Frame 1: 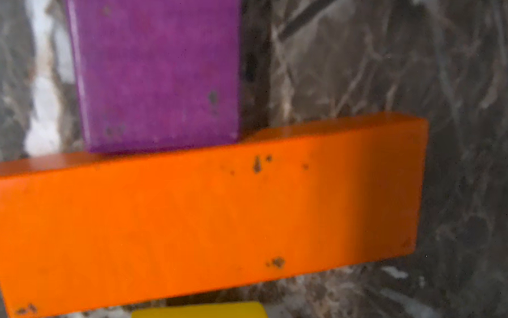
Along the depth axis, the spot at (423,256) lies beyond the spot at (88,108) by 4.6 cm.
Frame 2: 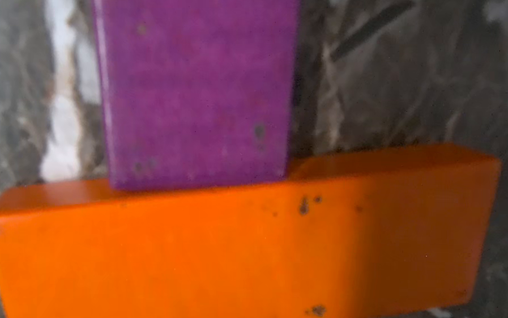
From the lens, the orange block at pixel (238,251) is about 6.5 cm away.
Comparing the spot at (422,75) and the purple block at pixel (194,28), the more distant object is the spot at (422,75).
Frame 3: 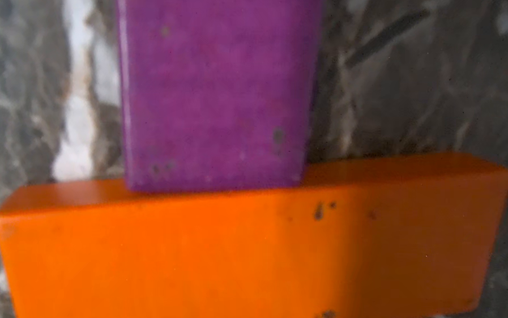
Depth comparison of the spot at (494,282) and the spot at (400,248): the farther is the spot at (494,282).
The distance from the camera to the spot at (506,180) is 7.5 cm.
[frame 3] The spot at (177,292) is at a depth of 6.3 cm.
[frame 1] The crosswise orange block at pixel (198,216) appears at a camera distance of 7.4 cm.
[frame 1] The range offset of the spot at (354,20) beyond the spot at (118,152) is 2.2 cm.
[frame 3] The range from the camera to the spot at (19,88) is 6.2 cm.
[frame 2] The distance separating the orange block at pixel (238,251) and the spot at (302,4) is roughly 4.2 cm.
